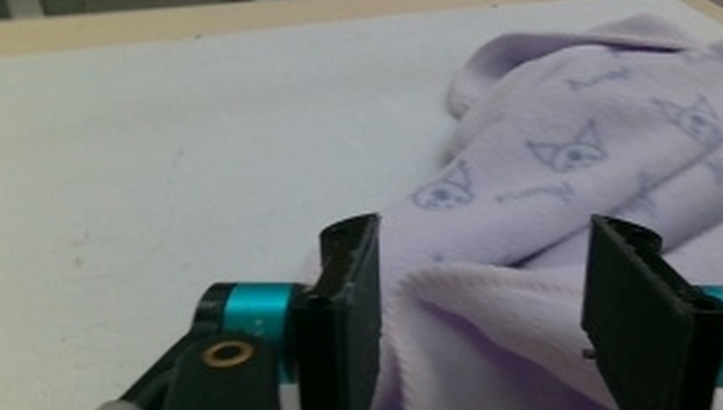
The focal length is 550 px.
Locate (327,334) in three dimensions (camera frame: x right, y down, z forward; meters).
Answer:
(-0.004, 0.017, 0.073)

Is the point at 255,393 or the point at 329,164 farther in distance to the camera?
the point at 329,164

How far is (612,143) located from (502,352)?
0.360 ft

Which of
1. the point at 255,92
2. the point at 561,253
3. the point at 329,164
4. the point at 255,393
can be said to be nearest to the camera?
the point at 255,393

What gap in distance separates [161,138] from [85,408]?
11.9 cm

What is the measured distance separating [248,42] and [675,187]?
0.739 ft

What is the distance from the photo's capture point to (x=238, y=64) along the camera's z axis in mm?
290

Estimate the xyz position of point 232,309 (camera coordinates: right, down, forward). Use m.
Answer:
(-0.018, 0.015, 0.080)

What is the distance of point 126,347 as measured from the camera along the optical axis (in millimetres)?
168

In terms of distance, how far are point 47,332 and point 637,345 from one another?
162 mm

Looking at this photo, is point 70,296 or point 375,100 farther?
point 375,100

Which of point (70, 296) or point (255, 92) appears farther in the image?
point (255, 92)

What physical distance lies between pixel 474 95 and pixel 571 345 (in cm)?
20.0

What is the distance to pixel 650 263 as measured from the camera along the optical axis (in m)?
0.078

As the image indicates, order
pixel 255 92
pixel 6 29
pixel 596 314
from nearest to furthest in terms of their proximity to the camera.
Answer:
pixel 596 314 < pixel 255 92 < pixel 6 29

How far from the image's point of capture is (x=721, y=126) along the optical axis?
0.199 meters

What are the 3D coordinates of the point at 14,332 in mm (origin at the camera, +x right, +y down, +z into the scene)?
(-99, 37, 169)

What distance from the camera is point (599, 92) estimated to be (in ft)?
0.676

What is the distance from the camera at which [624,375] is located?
0.079m

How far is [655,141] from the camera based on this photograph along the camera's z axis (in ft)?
0.633

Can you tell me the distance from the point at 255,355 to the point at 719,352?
2.28 inches

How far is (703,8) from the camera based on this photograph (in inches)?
18.67

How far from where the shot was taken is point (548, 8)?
0.397m
